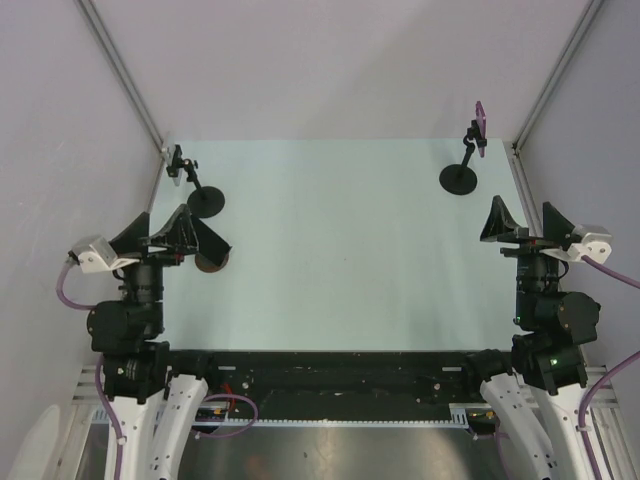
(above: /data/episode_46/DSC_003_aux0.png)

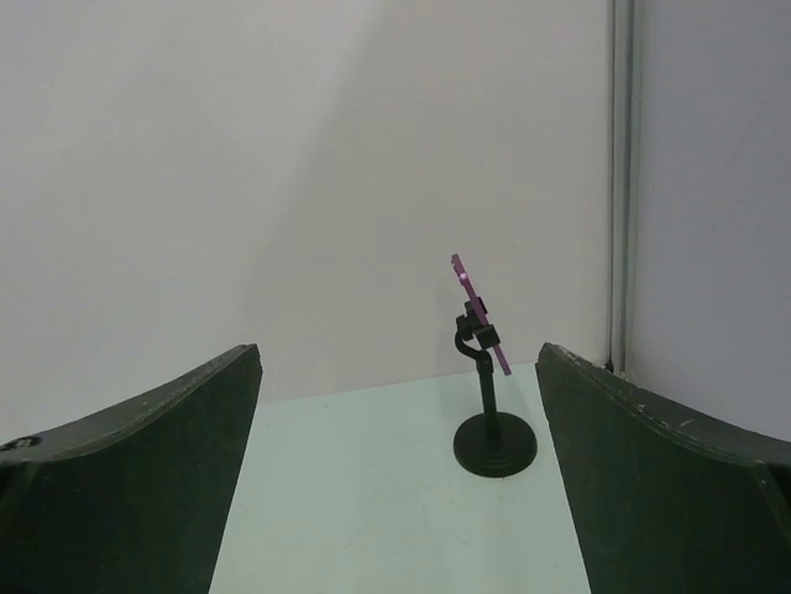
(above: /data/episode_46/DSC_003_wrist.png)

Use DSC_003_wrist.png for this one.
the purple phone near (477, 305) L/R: right
